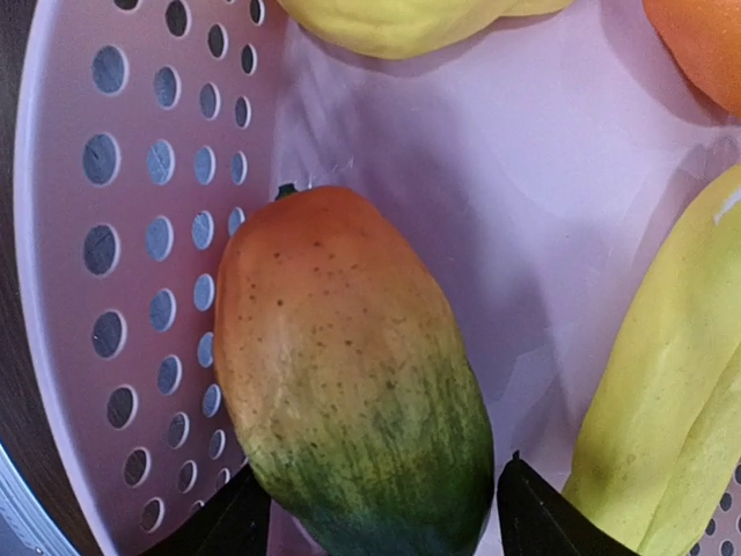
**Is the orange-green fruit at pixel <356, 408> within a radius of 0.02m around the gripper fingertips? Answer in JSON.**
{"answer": false}

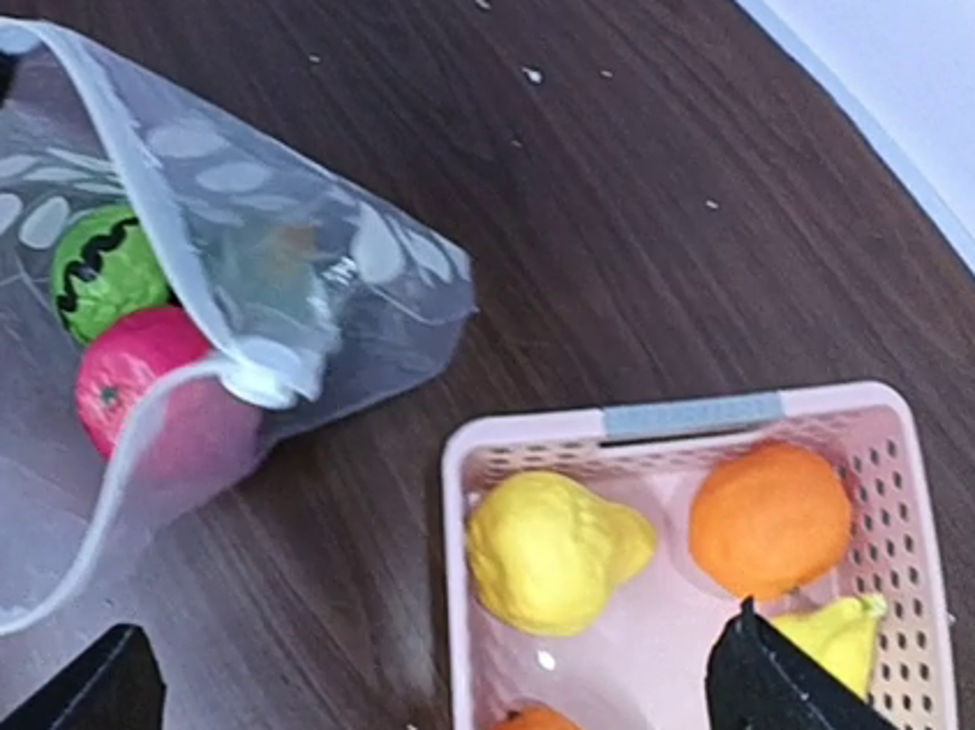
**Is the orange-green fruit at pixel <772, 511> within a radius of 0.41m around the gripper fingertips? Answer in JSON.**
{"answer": true}

